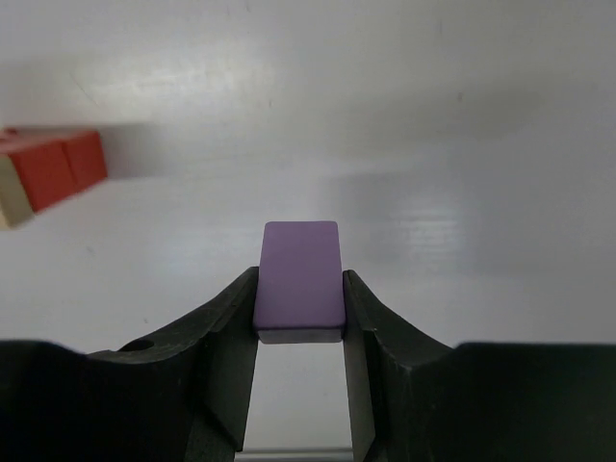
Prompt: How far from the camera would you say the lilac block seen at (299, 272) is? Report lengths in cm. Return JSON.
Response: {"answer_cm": 13.9}

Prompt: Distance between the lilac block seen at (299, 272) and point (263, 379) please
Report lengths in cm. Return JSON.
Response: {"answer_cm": 17.6}

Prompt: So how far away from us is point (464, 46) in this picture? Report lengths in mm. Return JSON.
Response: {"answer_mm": 178}

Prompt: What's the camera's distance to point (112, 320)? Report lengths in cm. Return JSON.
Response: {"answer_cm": 26.7}

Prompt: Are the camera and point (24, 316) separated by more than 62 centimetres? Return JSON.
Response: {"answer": false}

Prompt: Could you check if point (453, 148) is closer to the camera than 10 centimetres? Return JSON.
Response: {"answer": false}

